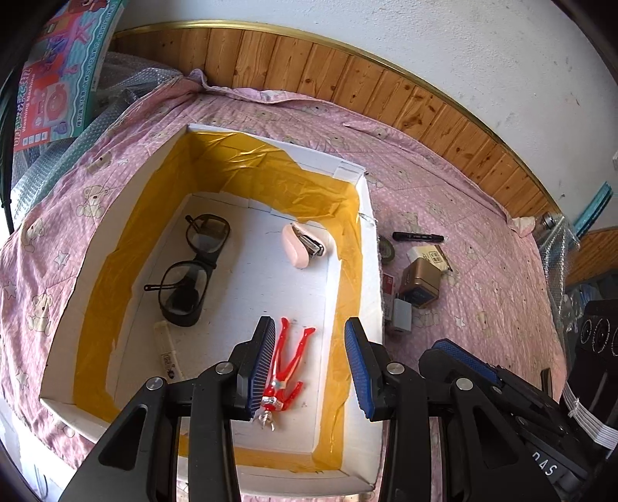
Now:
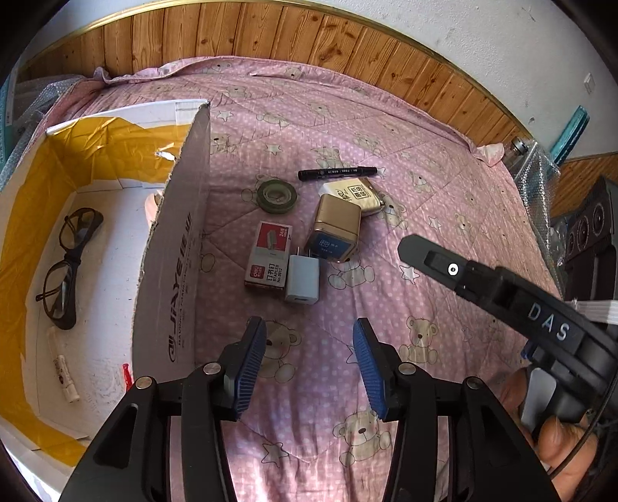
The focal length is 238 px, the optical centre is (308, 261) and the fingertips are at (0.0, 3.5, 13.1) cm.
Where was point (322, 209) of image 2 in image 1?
[419, 269]
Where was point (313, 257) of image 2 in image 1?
[408, 302]
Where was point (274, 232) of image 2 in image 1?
[384, 279]
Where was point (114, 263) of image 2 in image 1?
[246, 276]
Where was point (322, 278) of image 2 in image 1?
[412, 318]
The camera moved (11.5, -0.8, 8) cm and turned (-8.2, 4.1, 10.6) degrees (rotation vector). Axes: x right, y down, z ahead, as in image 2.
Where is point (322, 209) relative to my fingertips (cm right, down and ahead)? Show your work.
Match in image 1: (419, 269)
Lens distortion: too large to triangulate
Estimated depth ~ 23.6 cm
Right of the camera ~ 1.3 cm
Down from the camera ~ -5.3 cm
Offset = (right, down, depth) - fingertips = (1.3, -5.3, 23.6) - (0.0, 3.5, 13.1) = (1.3, -8.8, 10.5) cm
Would the fingertips close on that exact spot? no
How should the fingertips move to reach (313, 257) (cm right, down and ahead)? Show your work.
Match in image 1: (408, 302)
Lens distortion: too large to triangulate
Estimated depth ~ 23.6 cm
Right of the camera = (x - centre x) * depth / focal length = (313 - 308) * 23.6 / 238 = 0.5 cm
Down from the camera = (y - centre y) * depth / focal length = (257 - 261) * 23.6 / 238 = -0.4 cm
Offset = (right, down, depth) - fingertips = (0.5, -0.4, 23.6) - (0.0, 3.5, 13.1) = (0.5, -3.9, 10.5) cm
Would the fingertips close on that exact spot? no
